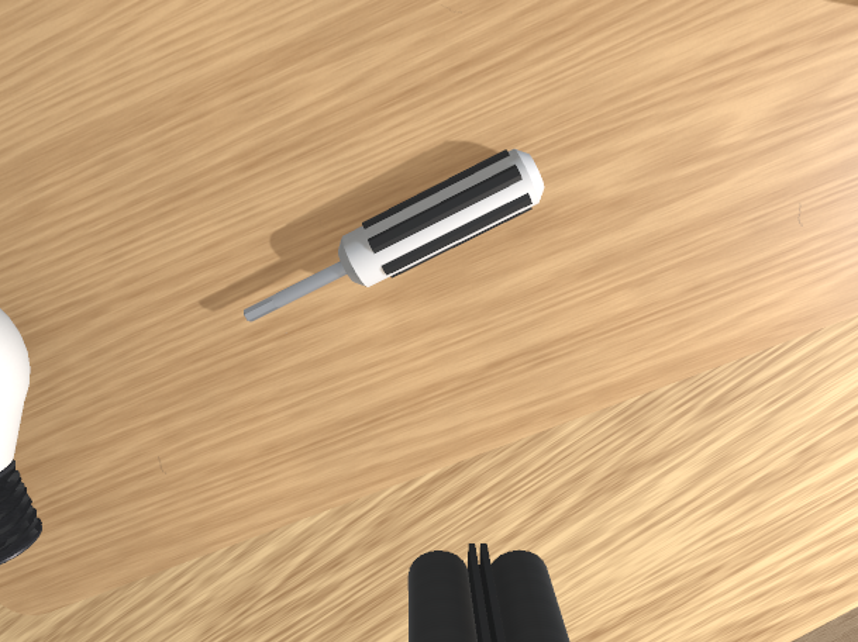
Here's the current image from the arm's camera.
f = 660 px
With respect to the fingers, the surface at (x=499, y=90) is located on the right.
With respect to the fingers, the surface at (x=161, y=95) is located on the left.
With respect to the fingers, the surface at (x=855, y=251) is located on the right.
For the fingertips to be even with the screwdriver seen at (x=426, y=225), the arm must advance 0.100 meters.
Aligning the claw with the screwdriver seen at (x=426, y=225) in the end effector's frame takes 0.005 meters to the left and 0.036 meters up.
